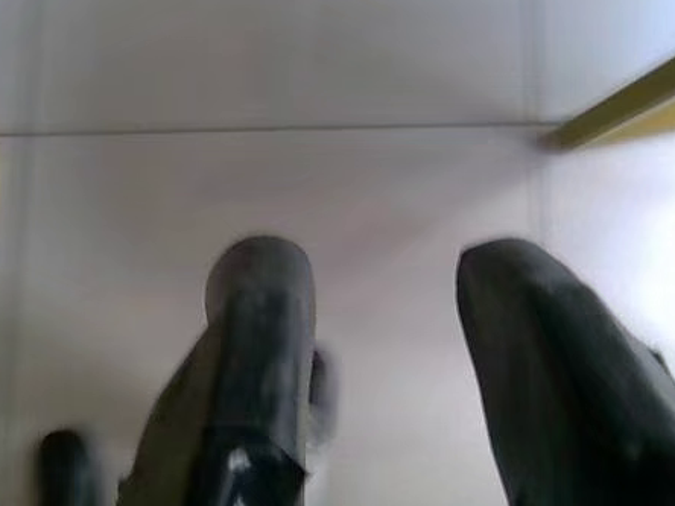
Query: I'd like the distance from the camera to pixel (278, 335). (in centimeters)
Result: Looks like 7 centimeters.
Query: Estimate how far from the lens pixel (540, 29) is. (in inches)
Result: I'd estimate 29 inches.
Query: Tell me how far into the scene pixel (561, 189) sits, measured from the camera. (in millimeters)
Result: Pixel (561, 189) sits about 686 millimeters away.
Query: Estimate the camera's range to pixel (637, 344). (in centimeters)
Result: Its depth is about 7 centimeters.
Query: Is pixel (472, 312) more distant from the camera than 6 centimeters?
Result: yes
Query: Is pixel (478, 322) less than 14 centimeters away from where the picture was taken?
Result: yes
